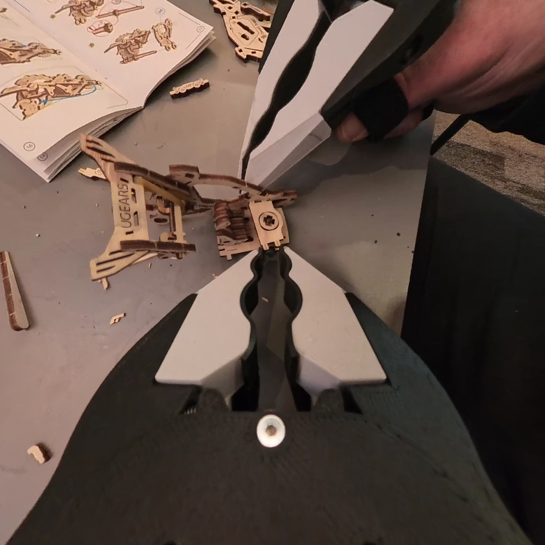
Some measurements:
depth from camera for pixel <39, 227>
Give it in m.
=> about 0.15m
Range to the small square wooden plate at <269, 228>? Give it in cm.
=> about 14cm
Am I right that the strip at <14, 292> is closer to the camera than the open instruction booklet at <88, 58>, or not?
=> yes
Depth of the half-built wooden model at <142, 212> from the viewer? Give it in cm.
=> about 10cm
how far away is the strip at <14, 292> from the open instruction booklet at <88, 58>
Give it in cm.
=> about 19cm
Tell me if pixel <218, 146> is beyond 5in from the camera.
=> yes
